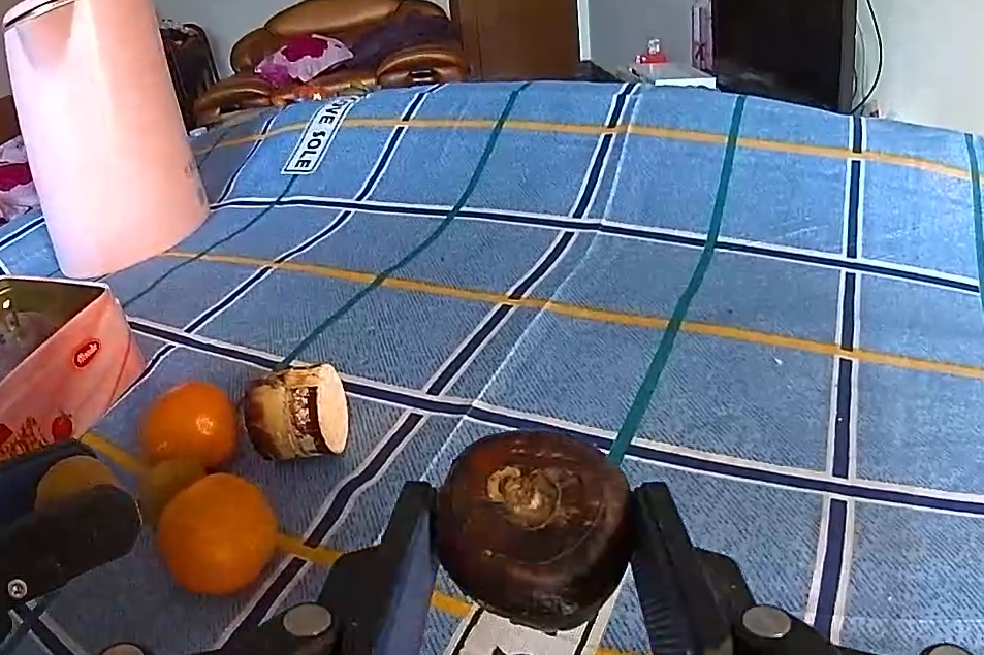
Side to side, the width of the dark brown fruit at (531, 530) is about 0.036 metres.
